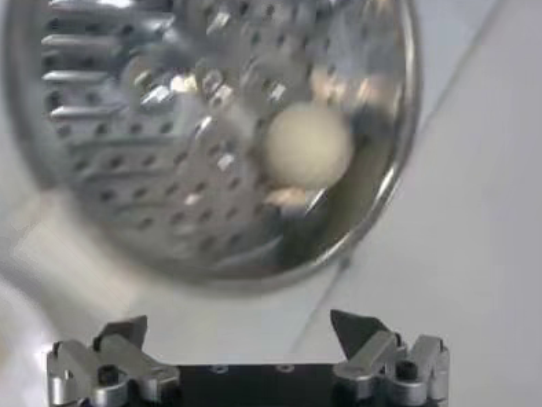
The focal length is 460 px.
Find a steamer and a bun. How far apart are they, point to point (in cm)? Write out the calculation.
Steamer: pixel (191, 110), depth: about 34.3 cm
Bun: pixel (308, 145), depth: about 36.4 cm
Gap in the image plane: about 9.4 cm
Depth gap = 36.4 - 34.3 = 2.1 cm
Distance = sqrt(gap in the image plane^2 + depth gap^2) = sqrt(9.4^2 + 2.1^2) = 9.6 cm
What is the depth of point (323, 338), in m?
0.579
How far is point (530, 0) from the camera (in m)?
0.681
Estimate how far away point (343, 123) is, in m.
0.366
